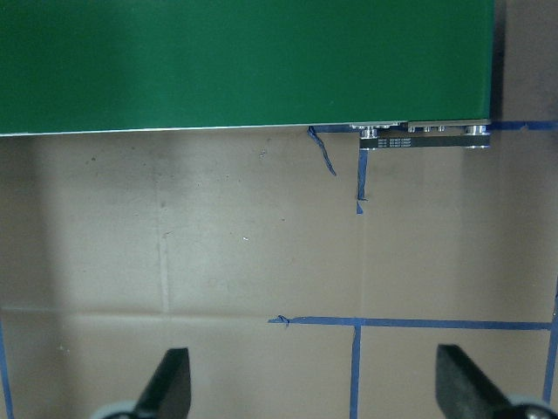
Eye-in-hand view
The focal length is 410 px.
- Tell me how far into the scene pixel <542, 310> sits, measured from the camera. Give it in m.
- 0.486 m
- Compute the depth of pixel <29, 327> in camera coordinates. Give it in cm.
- 55.2 cm
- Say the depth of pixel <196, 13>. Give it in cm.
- 39.7 cm
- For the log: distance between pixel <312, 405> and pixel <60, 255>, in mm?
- 385 mm
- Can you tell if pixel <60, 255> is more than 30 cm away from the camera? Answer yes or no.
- yes
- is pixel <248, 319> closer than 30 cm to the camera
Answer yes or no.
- no
